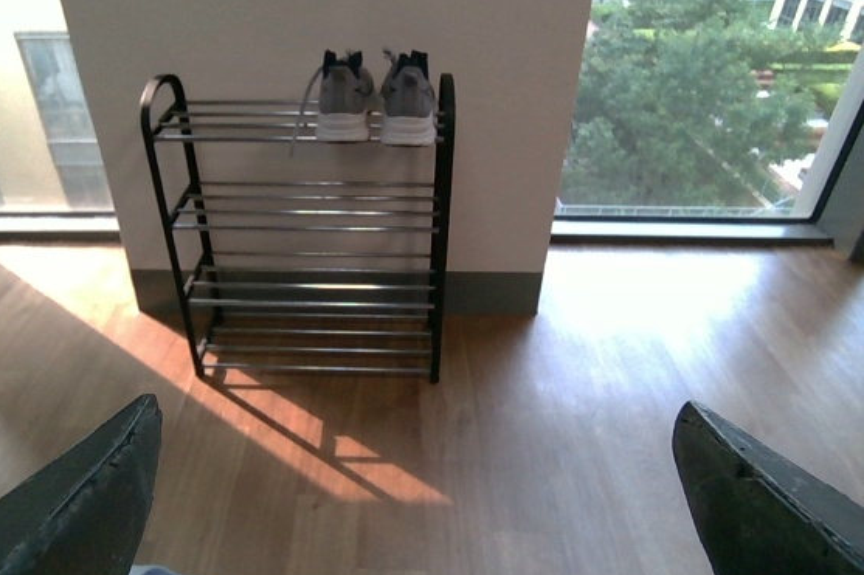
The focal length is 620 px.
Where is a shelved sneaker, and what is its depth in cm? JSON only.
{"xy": [407, 92], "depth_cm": 87.7}
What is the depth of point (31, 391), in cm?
117.1
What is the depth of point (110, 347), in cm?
127.7
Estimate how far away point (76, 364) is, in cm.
123.2
